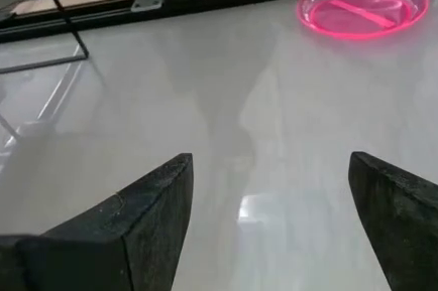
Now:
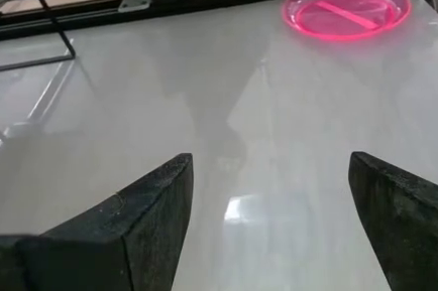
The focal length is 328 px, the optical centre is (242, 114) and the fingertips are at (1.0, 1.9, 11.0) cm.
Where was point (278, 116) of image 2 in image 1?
[289, 115]
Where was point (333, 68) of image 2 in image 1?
[346, 67]
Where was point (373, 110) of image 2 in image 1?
[388, 109]
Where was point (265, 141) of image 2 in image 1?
[276, 141]
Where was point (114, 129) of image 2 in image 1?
[125, 129]
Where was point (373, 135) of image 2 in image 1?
[387, 135]
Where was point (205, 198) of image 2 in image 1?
[218, 198]
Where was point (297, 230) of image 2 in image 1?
[309, 229]
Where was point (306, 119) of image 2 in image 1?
[318, 118]
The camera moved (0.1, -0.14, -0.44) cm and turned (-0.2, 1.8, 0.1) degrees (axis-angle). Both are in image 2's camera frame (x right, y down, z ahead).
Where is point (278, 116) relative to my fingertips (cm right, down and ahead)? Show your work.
Match in image 1: (289, 115)
Lens distortion: small
With the camera's turn undone = (289, 115) rotated by (0.2, -1.8, -0.1) degrees = (279, 114)
Disparity in y = 114 − 116 = -2 px, too small to triangulate
Depth ≈ 30.7 cm
Right of the camera = (x − centre x) × depth / focal length = (278 − 242) × 30.7 / 328 = 3.4 cm
Down from the camera = (y − centre y) × depth / focal length = (116 − 114) × 30.7 / 328 = 0.2 cm
Offset = (right, down, depth) − fingertips = (3.4, 0.2, 30.7) − (1.0, 1.9, 11.0) = (2.4, -1.7, 19.7) cm
If I closed now, would that point be between the fingertips? no
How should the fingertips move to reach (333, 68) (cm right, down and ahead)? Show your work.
Match in image 1: (346, 67)
Lens distortion: small
With the camera's turn undone = (346, 67) rotated by (0.2, -1.8, -0.1) degrees = (335, 66)
Disparity in x = 335 − 333 = 2 px, too small to triangulate
Depth ≈ 34.6 cm
Right of the camera = (x − centre x) × depth / focal length = (333 − 242) × 34.6 / 328 = 9.6 cm
Down from the camera = (y − centre y) × depth / focal length = (68 − 114) × 34.6 / 328 = -4.9 cm
Offset = (right, down, depth) − fingertips = (9.6, -4.9, 34.6) − (1.0, 1.9, 11.0) = (8.6, -6.8, 23.6) cm
If I closed now, would that point be between the fingertips? no
